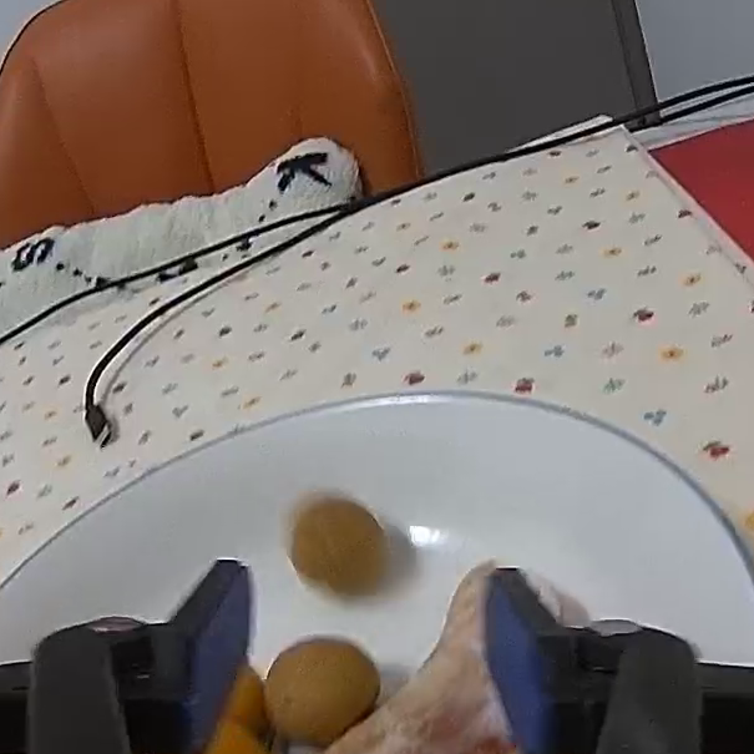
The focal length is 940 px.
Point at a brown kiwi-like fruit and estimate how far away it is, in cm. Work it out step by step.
Pixel: (339, 548)
Endpoints: (289, 525), (388, 564)
Apparent size = sqrt((388 - 289)^2 + (564 - 525)^2) = 106 px
Physical size ≈ 2.9 cm
Distance = focal length * physical size / apparent size = 940 * 2.9 / 106 = 25.7 cm
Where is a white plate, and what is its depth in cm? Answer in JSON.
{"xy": [555, 492], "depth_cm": 23.2}
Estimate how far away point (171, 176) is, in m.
0.89
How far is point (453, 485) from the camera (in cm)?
25.2
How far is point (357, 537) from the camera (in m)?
0.25
